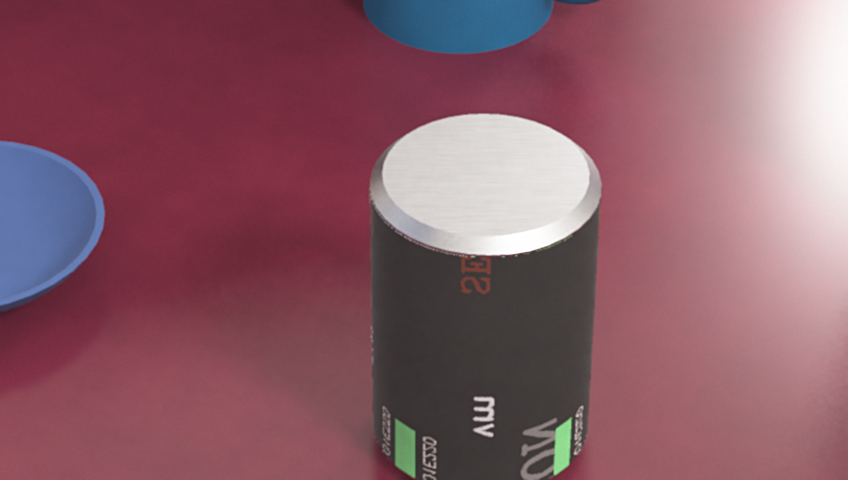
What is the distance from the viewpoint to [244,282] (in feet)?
3.038

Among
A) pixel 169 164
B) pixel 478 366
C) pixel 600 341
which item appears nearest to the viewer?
pixel 478 366

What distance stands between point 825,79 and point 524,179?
0.918 ft

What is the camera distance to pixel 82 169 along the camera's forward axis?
982 mm

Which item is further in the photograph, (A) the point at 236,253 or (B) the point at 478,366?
(A) the point at 236,253

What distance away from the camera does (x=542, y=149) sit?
0.805m

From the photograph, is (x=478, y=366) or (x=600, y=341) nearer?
(x=478, y=366)

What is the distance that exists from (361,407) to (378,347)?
0.055 metres

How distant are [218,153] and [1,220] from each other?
9.3 centimetres

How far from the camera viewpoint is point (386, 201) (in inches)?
30.88

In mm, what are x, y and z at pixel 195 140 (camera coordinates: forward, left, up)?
(997, 91, 40)

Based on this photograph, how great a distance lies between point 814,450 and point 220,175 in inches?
10.47

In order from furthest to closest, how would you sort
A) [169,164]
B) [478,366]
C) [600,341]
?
1. [169,164]
2. [600,341]
3. [478,366]

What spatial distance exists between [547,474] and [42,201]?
0.239m

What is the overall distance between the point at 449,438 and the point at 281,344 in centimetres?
10.4

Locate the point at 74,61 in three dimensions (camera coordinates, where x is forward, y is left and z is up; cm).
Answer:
(104.2, 14.6, 7.5)

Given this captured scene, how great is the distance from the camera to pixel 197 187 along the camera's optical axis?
0.973 meters

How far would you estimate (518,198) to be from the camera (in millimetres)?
784

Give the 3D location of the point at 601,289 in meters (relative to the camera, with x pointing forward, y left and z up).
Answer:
(0.923, -0.066, -0.018)

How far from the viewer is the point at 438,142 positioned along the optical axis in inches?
31.79

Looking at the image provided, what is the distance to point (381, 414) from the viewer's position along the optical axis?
0.837 m

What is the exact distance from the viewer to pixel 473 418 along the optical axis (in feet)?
2.654
